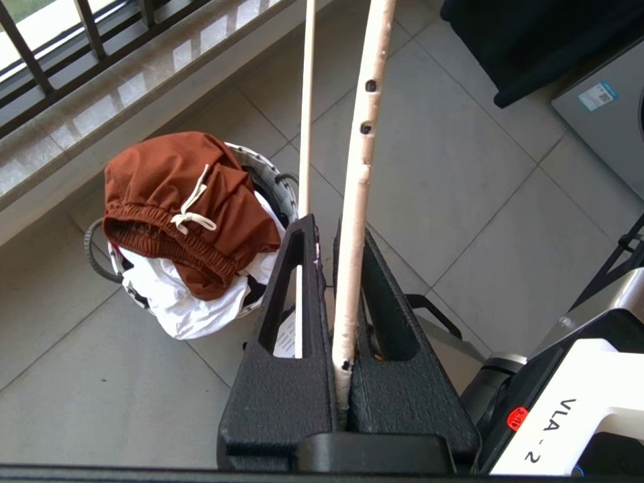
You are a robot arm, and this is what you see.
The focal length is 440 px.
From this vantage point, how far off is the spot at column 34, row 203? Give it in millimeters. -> 950 mm.
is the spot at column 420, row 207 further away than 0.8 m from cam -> Yes.
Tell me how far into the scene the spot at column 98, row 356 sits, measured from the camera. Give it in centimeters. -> 104.4 cm.
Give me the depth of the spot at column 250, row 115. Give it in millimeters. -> 1289 mm.
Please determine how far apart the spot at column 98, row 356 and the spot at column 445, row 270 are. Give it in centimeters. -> 100.0 cm.
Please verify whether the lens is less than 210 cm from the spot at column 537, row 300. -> Yes.
